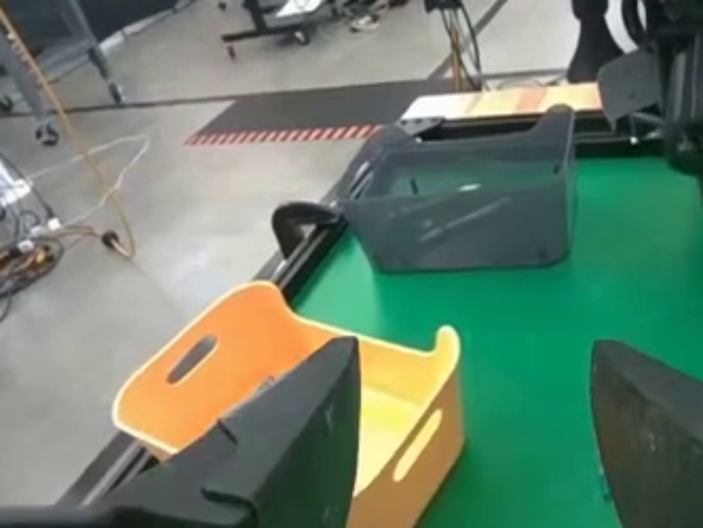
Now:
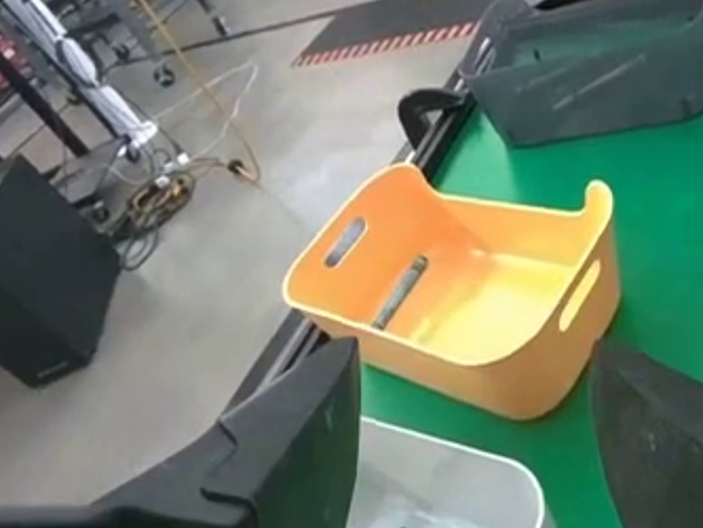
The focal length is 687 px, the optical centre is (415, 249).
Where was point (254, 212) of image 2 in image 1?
[123, 289]
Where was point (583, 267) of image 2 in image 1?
[426, 413]
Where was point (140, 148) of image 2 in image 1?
[6, 207]
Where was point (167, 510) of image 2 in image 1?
on the gripper
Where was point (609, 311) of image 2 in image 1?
[448, 462]
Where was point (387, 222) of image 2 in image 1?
[239, 341]
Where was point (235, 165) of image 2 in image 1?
[109, 238]
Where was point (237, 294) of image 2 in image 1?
[90, 376]
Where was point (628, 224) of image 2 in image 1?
[479, 366]
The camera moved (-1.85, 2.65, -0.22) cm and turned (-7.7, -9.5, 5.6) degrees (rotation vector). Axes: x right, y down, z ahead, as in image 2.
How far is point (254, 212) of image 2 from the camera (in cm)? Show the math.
In image 1: (123, 289)
Lens distortion: small
Corrected for the turn = (123, 289) rotated by (7.7, 9.5, -5.6) degrees = (250, 218)
Disparity in y = 218 - 212 = 6 px, too small to triangulate
Depth ≈ 261.3 cm
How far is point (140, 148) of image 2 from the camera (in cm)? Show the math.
In image 1: (6, 207)
Lens distortion: small
Corrected for the turn = (6, 207) rotated by (7.7, 9.5, -5.6) degrees = (137, 153)
Disparity in y = 153 - 148 = 5 px, too small to triangulate
Depth ≈ 345.0 cm
